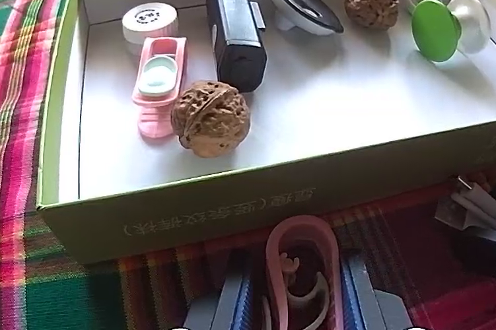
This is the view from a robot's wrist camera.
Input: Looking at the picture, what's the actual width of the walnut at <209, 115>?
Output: Around 2.8 centimeters.
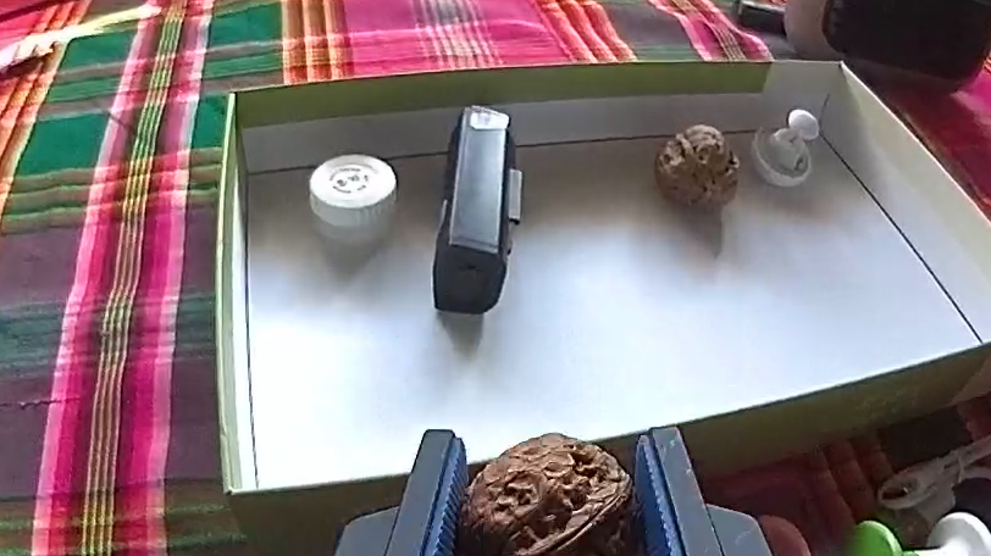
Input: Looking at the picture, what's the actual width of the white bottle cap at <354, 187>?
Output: Around 2.5 centimeters.
